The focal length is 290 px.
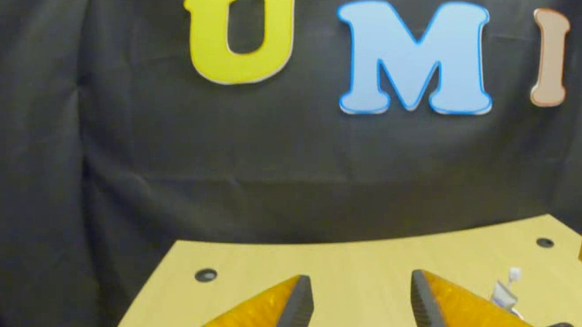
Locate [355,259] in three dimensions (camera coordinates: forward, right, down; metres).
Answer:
(0.718, 0.163, 0.297)

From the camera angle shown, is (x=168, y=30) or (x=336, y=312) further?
(x=168, y=30)

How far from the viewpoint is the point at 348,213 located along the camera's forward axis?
0.766 meters

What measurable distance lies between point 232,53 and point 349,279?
2.305 ft

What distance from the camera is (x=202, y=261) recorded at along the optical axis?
764 millimetres

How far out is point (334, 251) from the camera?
0.770m

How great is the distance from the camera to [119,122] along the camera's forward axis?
752mm

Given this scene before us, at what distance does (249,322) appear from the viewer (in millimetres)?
100

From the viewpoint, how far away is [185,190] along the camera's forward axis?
0.793 m

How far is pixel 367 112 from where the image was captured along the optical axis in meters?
0.675

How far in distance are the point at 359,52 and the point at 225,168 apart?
484mm

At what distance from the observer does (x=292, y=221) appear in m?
0.788

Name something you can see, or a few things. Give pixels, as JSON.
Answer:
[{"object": "toothpaste", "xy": [503, 293]}]

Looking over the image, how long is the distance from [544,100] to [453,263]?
1.991 feet

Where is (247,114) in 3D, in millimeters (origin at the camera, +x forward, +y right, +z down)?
(717, -114, -139)

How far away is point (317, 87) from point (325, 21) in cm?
19.4
